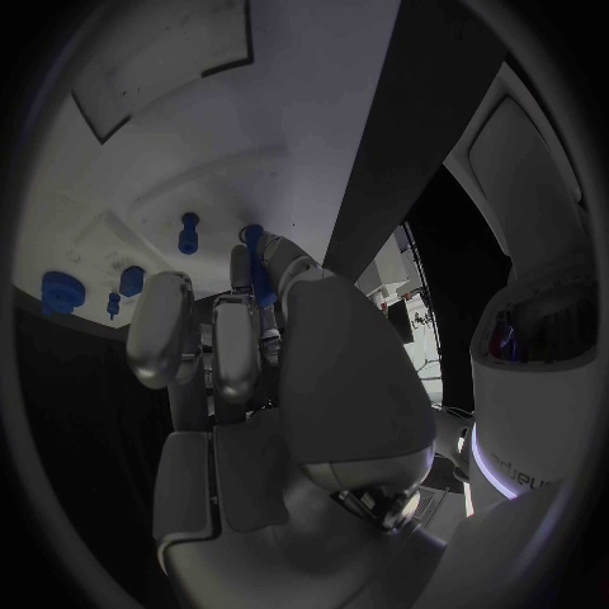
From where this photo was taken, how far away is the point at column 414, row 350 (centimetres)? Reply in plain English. The point at column 414, row 350 sits 306.7 centimetres from the camera.
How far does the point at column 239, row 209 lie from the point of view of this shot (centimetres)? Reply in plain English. In camera coordinates, the point at column 239, row 209 has a depth of 11.0 centimetres.
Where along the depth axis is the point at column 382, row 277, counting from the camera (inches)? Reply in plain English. The depth of the point at column 382, row 277 is 58.5 inches.
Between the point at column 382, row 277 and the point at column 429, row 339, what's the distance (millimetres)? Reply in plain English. The Euclidean distance from the point at column 382, row 277 to the point at column 429, row 339 measures 2332 millimetres.
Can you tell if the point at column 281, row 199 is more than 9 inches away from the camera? No.
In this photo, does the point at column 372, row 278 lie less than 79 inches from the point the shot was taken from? Yes.
